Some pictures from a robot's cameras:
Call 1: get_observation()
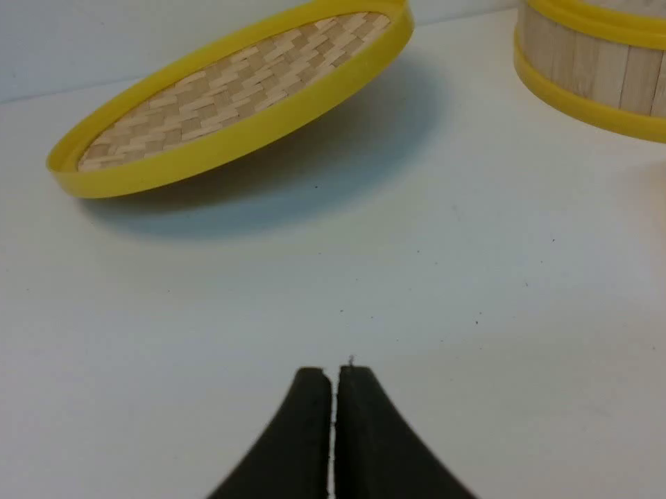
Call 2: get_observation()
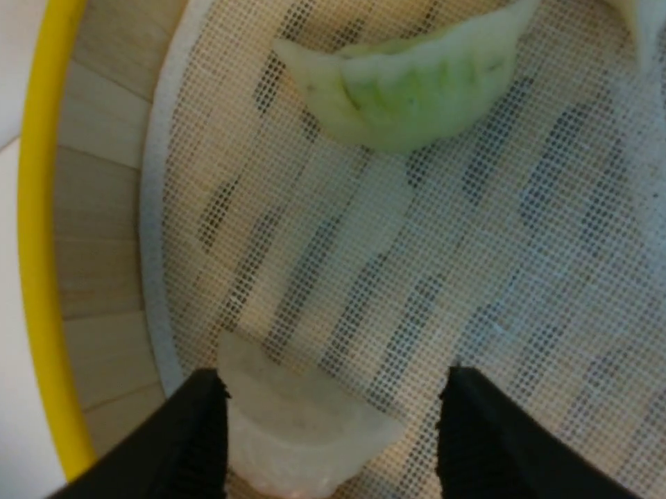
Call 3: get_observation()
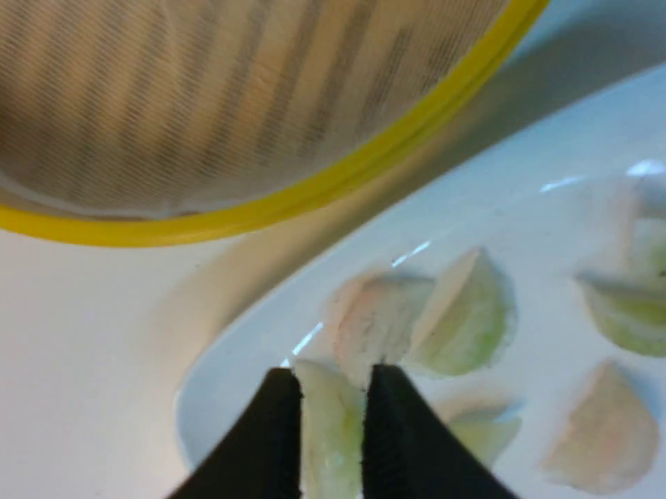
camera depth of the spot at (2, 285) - 23.1 centimeters
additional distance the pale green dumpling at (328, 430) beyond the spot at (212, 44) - 4.1 centimeters
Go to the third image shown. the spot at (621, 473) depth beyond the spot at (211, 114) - 3.4 centimeters
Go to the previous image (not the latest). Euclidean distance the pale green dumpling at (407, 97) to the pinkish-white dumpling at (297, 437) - 7.7 centimeters
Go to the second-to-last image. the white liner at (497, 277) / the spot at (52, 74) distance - 10.2 centimeters
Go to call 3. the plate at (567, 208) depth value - 20.1 centimeters
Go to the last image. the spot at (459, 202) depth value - 20.4 centimeters
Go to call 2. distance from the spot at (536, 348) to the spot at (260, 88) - 8.8 centimeters
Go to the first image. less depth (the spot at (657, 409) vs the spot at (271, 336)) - the spot at (657, 409)
